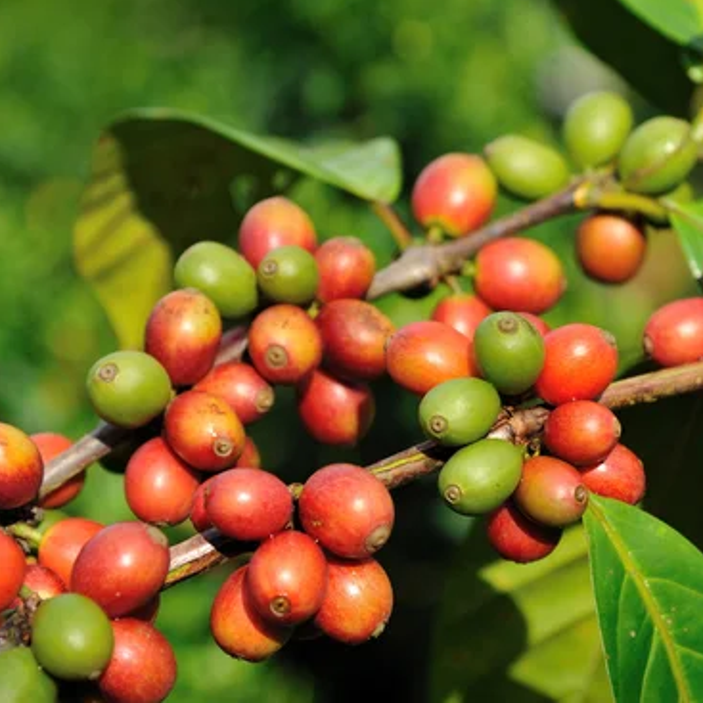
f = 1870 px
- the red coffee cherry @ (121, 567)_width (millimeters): 14
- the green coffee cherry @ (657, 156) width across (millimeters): 12
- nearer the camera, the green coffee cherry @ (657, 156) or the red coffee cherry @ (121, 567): red coffee cherry
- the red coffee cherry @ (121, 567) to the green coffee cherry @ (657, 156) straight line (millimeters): 125
